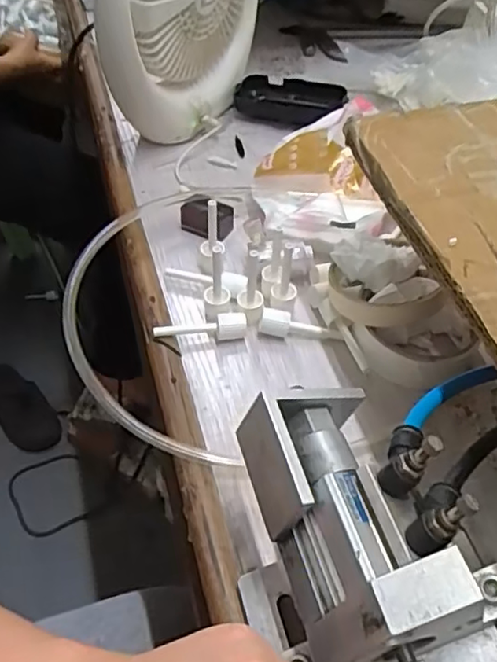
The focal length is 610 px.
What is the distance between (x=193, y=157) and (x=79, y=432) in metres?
0.722

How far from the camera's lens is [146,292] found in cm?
44.9

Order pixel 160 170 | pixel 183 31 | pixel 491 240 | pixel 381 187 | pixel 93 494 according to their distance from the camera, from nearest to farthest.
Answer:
pixel 491 240 → pixel 381 187 → pixel 183 31 → pixel 160 170 → pixel 93 494

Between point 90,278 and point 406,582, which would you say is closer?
point 406,582

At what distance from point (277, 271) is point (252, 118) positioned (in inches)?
9.74

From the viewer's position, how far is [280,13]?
0.751 metres

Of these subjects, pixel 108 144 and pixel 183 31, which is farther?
pixel 108 144

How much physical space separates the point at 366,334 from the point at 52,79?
2.593ft

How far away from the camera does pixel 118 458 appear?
1120 mm

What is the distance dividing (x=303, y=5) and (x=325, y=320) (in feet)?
1.740

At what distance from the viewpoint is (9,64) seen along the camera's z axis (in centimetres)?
87.8

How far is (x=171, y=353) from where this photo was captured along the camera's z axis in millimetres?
419

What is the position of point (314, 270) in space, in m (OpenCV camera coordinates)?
(0.051, -0.047, 0.471)

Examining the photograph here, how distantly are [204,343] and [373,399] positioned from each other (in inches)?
4.99

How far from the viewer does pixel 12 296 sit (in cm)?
141.8

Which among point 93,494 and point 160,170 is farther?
point 93,494

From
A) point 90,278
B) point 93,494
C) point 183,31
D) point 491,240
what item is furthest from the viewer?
point 93,494

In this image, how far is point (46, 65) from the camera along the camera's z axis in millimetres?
934

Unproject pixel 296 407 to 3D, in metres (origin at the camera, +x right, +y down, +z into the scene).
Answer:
(0.024, 0.038, 0.305)

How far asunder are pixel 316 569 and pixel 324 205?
28.9 centimetres

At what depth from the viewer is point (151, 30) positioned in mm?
497

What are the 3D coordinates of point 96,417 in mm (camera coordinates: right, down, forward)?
(-280, 159, 1126)

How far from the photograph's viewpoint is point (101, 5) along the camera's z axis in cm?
47.9
